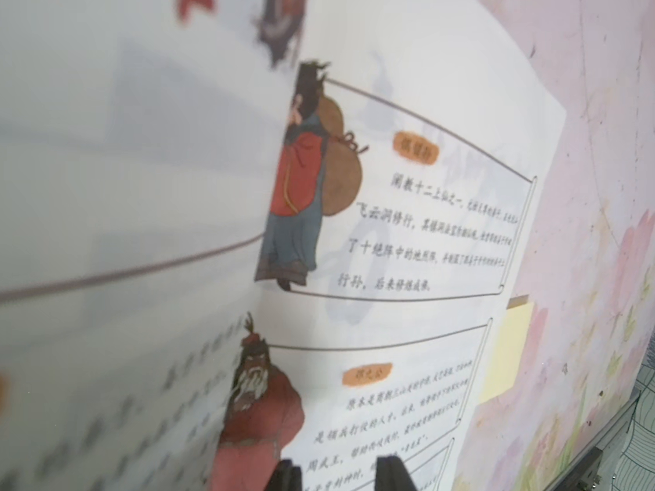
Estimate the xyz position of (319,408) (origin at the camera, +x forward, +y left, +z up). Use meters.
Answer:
(0.126, 0.003, -0.050)

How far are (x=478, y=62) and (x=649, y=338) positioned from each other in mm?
566

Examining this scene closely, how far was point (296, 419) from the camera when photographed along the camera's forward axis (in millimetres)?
122

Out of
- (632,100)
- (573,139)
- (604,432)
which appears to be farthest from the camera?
(604,432)

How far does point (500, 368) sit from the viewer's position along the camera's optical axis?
0.677 ft

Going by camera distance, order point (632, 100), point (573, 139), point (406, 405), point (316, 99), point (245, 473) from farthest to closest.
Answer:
point (632, 100)
point (573, 139)
point (406, 405)
point (245, 473)
point (316, 99)

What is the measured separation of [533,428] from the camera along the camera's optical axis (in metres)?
0.278

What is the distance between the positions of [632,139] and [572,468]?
333 mm

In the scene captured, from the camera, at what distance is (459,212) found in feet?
0.446

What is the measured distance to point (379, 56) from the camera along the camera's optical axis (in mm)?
101

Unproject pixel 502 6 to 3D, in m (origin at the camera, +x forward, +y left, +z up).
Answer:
(0.130, -0.058, 0.074)

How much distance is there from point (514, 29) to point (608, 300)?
0.272 meters

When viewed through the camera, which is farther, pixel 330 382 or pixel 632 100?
pixel 632 100

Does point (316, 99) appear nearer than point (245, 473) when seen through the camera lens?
Yes

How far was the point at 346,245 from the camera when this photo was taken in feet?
0.359

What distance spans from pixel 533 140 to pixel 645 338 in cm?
48.6

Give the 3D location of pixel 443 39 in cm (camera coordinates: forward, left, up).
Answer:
(11.5, -3.4, 5.6)

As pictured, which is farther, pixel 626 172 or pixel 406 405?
pixel 626 172

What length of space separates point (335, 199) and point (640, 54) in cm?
23.6

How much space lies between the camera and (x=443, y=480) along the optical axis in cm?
19.6

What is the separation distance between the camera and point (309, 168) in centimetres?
9.6

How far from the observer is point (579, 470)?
0.404 m

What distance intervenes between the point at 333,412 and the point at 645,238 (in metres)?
0.366
